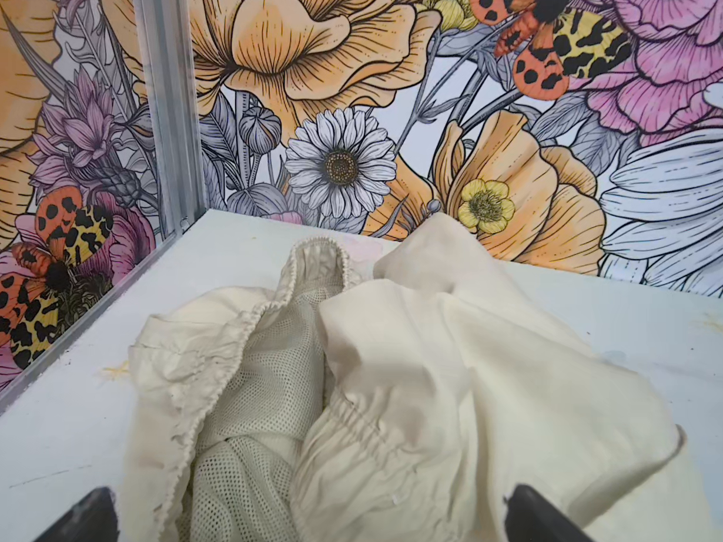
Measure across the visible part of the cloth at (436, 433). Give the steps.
Real size: about 26.6 cm
Edges: (134, 433), (681, 433)
Apparent size = 681 - 134 = 547 px
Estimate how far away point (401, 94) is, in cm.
40.6
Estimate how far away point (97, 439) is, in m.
0.235
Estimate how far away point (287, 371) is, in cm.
19.6
